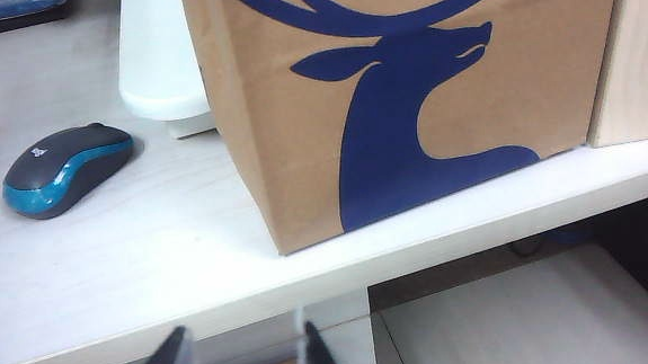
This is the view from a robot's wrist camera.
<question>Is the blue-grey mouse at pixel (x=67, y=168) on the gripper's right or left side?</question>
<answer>left</answer>
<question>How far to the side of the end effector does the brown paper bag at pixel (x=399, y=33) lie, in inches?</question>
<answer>2 in to the right</answer>
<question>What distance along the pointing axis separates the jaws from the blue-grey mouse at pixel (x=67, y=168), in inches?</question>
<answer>9 in</answer>
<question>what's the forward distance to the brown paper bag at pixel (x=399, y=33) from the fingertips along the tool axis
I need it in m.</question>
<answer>0.17 m</answer>
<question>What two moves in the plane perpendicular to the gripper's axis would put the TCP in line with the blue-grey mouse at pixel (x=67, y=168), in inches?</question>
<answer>6 in to the left / 4 in down</answer>
